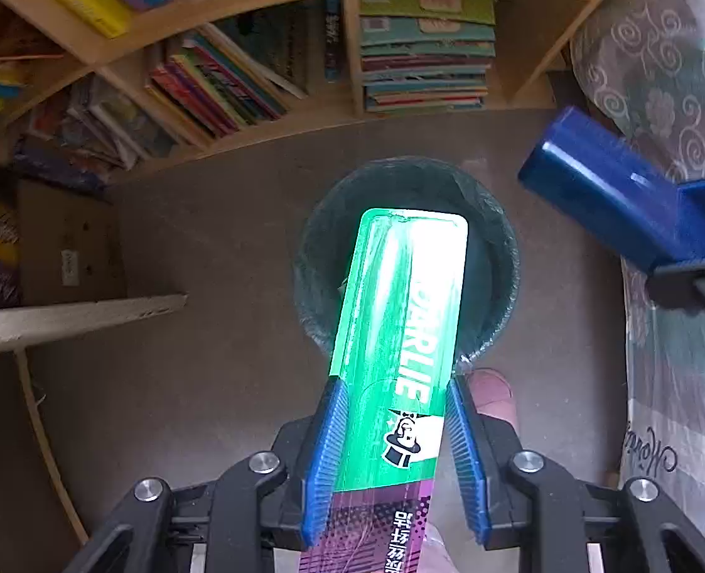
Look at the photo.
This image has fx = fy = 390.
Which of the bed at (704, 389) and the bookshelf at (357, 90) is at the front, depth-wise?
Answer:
bed
